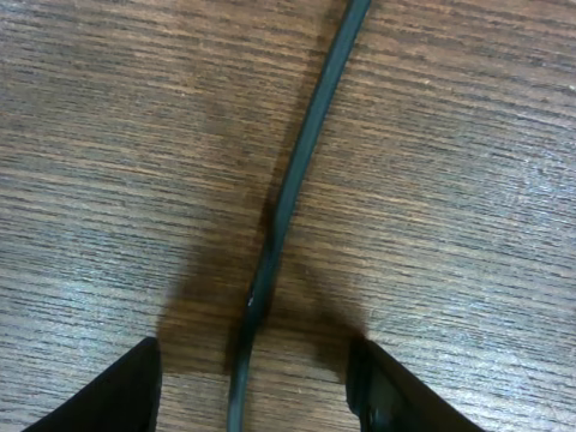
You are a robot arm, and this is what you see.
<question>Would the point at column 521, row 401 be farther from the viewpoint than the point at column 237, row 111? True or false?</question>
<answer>True.</answer>
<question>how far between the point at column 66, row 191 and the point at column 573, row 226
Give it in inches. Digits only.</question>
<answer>4.5</answer>
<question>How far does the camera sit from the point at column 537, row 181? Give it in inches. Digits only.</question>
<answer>3.4</answer>
